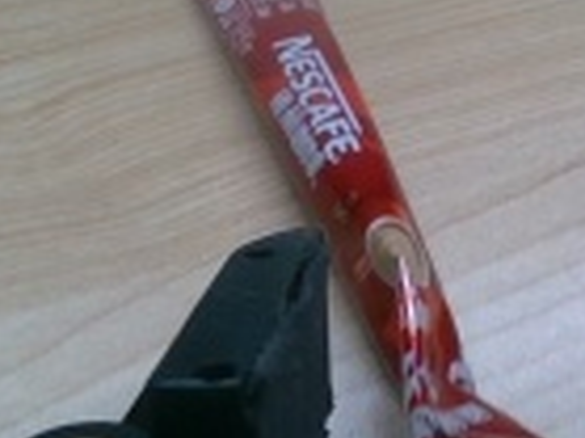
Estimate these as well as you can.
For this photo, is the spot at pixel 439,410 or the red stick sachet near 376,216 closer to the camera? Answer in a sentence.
In the depth comparison of the spot at pixel 439,410 and the red stick sachet near 376,216, the closer one is the spot at pixel 439,410.
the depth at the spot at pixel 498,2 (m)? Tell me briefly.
The depth of the spot at pixel 498,2 is 0.221 m.
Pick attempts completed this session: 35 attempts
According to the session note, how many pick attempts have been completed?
35 attempts have been completed this session.
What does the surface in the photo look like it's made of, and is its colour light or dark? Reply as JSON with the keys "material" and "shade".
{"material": "wood", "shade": "light"}
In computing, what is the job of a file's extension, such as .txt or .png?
It indicates what type of file it is, which helps the computer choose a program to open it.
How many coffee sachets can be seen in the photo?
Just one
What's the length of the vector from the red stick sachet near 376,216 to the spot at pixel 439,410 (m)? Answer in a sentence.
Measured in 3D, the distance from the red stick sachet near 376,216 to the spot at pixel 439,410 is 0.039 m.
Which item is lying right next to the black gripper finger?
The red Nescafe sachet
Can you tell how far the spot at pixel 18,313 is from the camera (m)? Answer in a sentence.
The camera is separated from the spot at pixel 18,313 by 0.162 m.
